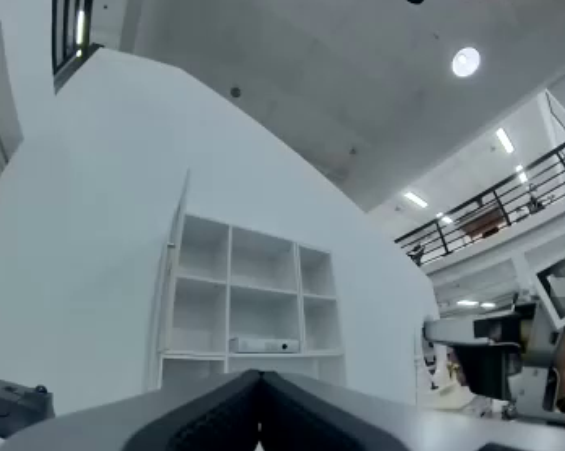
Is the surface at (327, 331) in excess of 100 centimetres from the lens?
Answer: yes
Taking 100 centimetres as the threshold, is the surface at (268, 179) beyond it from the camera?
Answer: yes
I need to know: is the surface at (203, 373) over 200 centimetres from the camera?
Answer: no
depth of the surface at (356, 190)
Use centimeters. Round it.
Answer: 601 centimetres from the camera.
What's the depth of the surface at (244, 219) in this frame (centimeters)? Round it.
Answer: Roughly 162 centimetres.
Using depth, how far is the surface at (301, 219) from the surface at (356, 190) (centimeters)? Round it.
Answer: I get 448 centimetres.
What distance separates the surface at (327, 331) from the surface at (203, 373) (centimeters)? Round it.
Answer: About 74 centimetres.
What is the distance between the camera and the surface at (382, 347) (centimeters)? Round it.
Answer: It's about 179 centimetres away.
